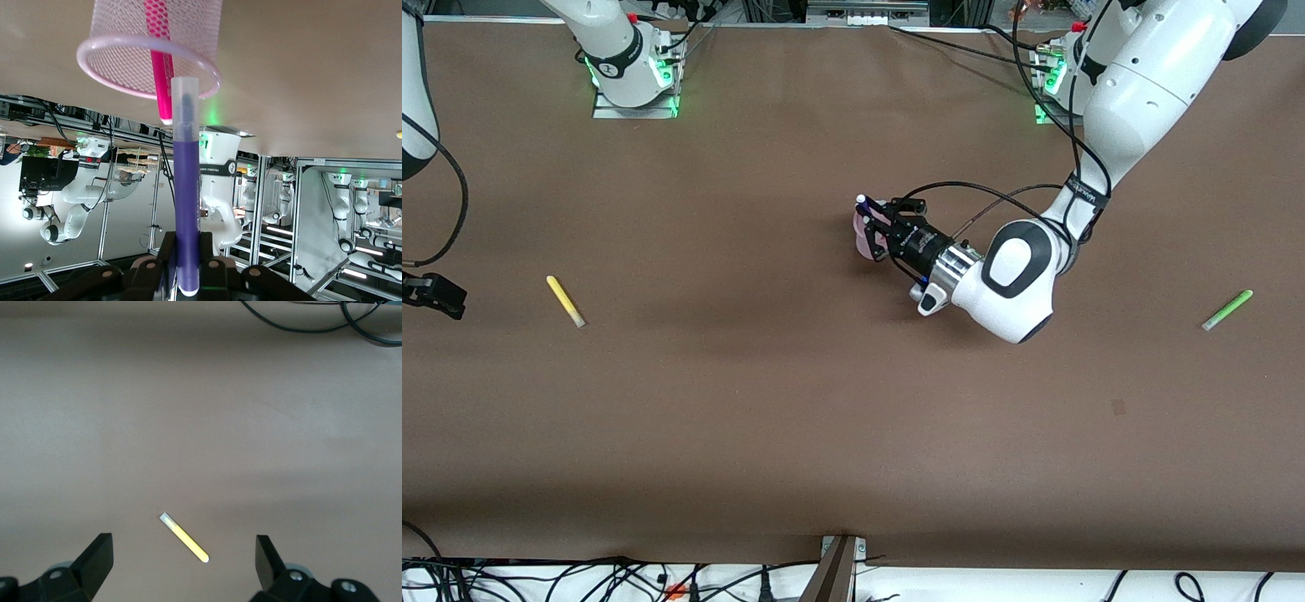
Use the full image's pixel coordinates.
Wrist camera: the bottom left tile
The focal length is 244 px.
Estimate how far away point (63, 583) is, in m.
0.100
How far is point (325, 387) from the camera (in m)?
0.513
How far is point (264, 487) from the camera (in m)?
0.504
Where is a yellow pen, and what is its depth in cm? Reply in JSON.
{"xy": [183, 537], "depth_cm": 48.2}
